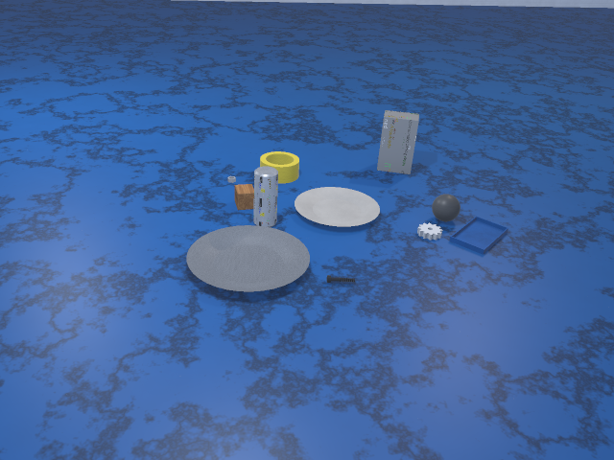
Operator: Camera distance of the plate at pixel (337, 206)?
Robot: I'd say 1.41 m.
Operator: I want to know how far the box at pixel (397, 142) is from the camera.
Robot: 1.58 m from the camera.
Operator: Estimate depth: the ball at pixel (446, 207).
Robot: It's about 1.34 m away.
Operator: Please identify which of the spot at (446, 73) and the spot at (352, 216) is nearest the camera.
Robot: The nearer one is the spot at (352, 216).
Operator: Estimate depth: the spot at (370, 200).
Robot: About 1.42 m.
